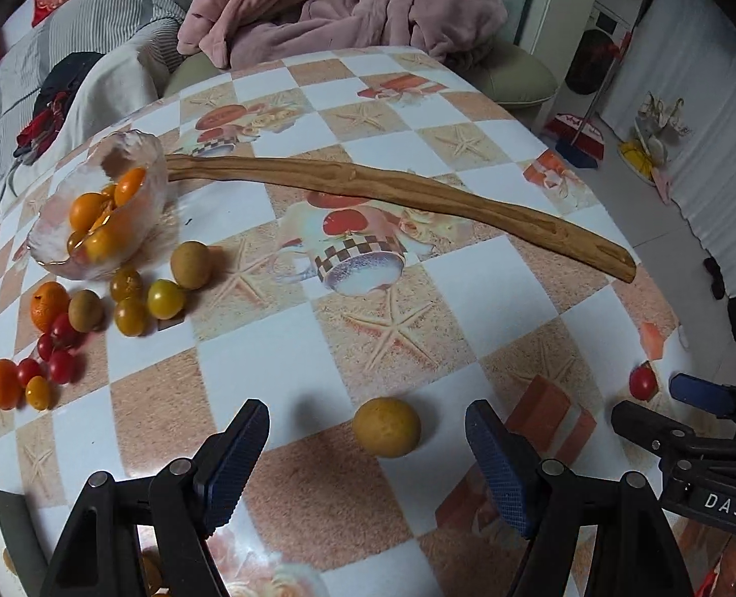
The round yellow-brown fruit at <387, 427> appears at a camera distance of 11.3 centimetres.
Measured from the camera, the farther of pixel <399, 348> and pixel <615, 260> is pixel <615, 260>.
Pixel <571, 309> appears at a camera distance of 16.7 centimetres.
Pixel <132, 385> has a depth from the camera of 13.2 centimetres.
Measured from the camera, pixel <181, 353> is 14.3 centimetres away.
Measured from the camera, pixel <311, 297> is 16.2 centimetres away.
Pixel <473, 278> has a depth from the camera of 17.3 centimetres.
